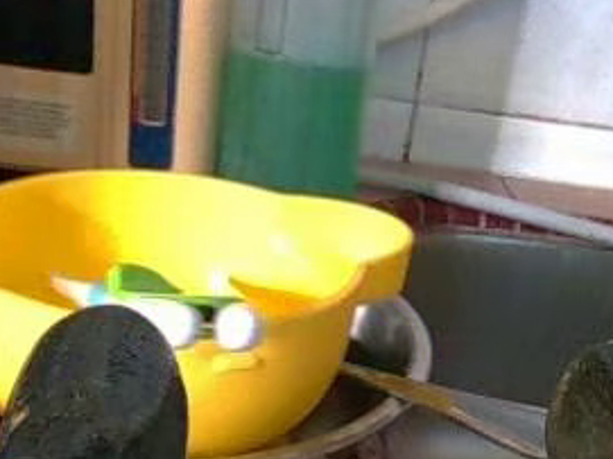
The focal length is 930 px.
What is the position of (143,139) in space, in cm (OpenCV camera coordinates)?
(-6.7, -3.7, 38.3)

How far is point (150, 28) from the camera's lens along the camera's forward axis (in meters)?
0.368

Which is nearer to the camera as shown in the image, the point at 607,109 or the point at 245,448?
the point at 245,448

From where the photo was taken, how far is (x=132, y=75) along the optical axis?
1.229 feet

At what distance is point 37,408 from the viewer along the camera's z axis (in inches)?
3.13

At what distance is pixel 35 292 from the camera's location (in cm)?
26.7

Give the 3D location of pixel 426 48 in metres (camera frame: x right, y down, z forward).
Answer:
(0.071, -0.105, 0.551)

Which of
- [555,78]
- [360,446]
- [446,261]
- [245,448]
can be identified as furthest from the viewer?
[555,78]

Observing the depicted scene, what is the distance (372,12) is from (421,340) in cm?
16.0

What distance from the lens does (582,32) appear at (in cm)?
54.9

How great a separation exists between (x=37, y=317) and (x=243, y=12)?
20.4 cm

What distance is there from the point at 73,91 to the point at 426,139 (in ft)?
0.835

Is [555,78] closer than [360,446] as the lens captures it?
No

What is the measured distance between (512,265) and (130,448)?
0.441 metres

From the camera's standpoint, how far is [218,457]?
217mm

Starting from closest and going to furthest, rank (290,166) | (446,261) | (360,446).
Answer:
(360,446), (290,166), (446,261)

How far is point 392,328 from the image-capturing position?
0.907ft

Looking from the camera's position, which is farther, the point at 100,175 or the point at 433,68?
the point at 433,68

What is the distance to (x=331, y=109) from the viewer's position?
0.378 meters

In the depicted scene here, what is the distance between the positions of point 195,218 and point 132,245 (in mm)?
22

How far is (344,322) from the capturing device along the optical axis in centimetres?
23.4

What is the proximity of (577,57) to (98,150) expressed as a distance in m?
0.307

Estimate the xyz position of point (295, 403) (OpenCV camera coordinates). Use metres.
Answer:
(-0.003, 0.044, 0.226)
